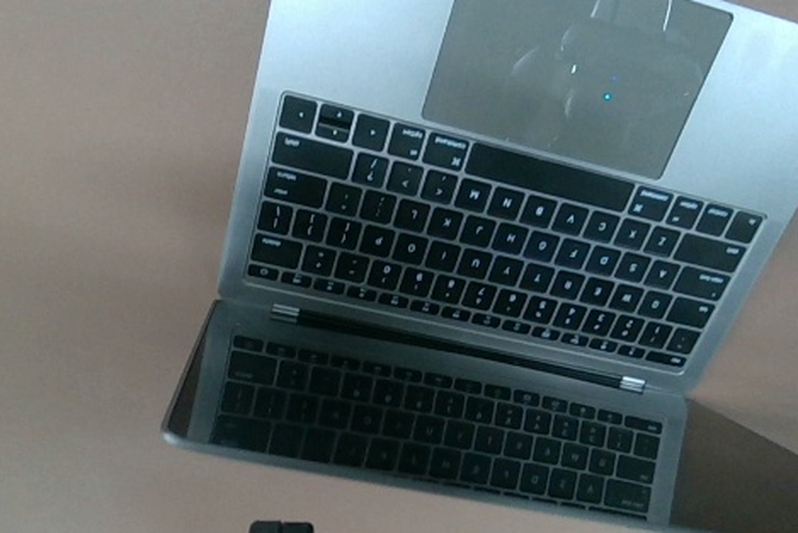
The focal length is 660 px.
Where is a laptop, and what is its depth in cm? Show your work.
Location: (530, 160)
Edges: (240, 162), (751, 286)
Size in the image = sqrt((751 - 240)^2 + (286 - 162)^2) = 526 px
Real size ≈ 29.9 cm
Depth = focal length * real size / size in the image = 660 * 29.9 / 526 = 37.5 cm
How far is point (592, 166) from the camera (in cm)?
34.4
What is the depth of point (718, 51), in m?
0.32
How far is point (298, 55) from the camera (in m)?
0.32
